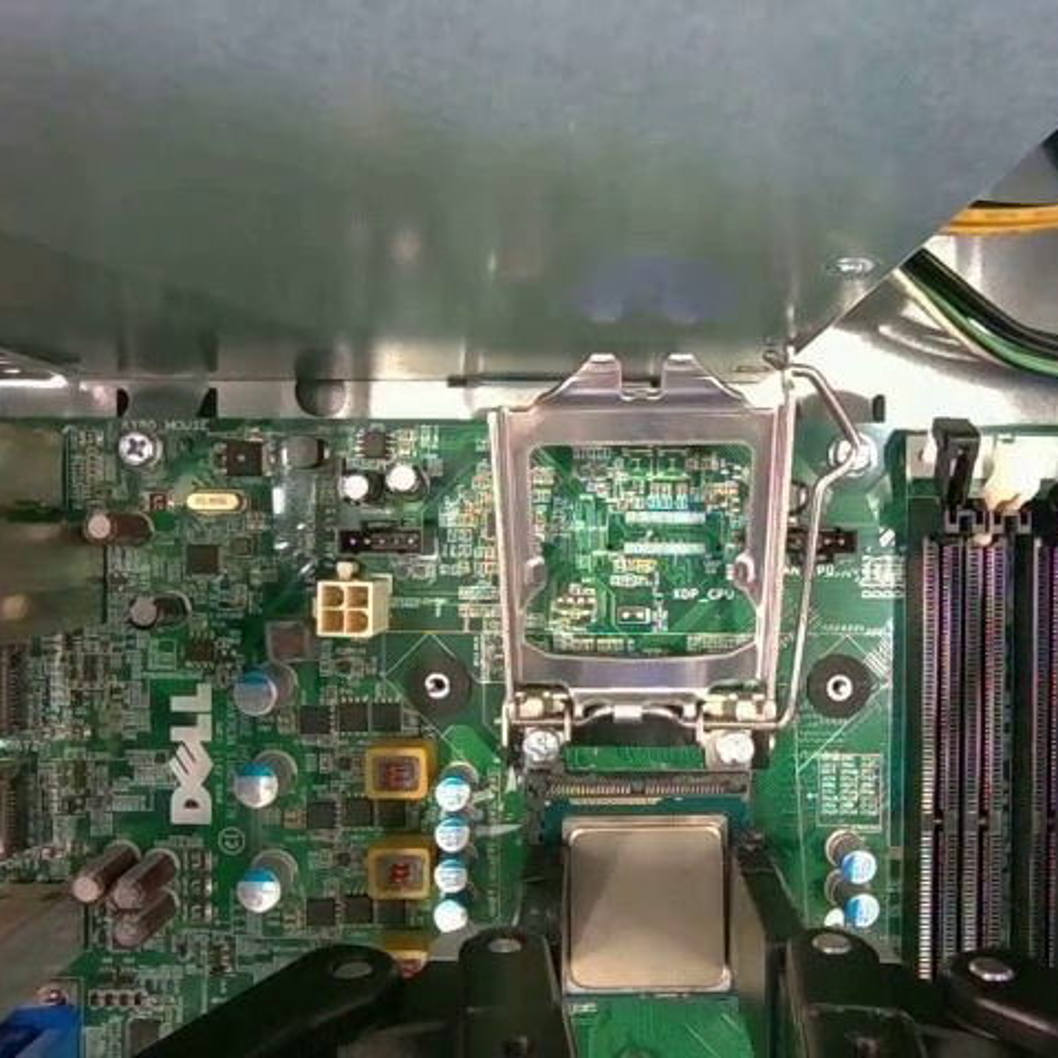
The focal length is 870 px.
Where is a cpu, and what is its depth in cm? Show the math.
Pixel: (646, 900)
Endpoints: (646, 816), (646, 992)
Size in the image = 992 - 816 = 176 px
Actual size ~ 3.2 cm
Depth = focal length * actual size / size in the image = 870 * 3.2 / 176 = 15.8 cm
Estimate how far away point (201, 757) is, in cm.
16.3
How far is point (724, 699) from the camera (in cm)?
15.9
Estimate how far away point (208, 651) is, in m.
0.16
